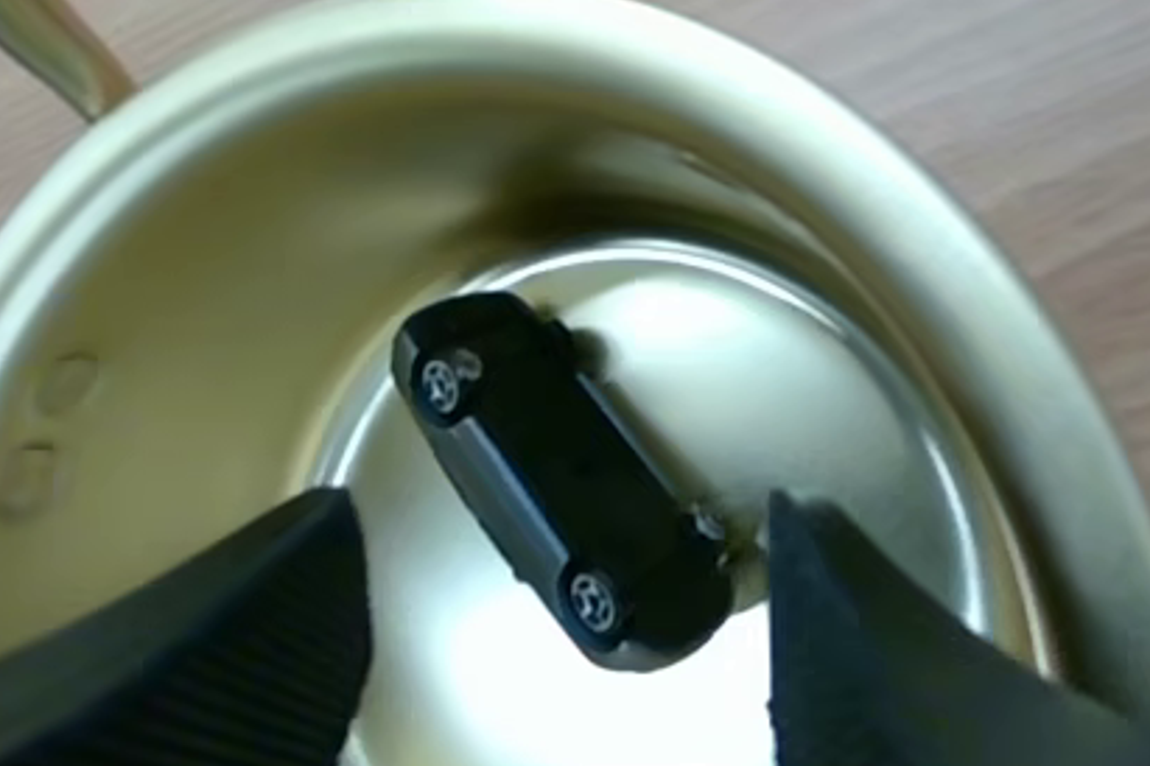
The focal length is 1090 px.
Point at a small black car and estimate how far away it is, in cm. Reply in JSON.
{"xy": [555, 479], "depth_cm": 15.2}
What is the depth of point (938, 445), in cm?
16.3
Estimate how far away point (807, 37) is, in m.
0.182
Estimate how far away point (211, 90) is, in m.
0.133
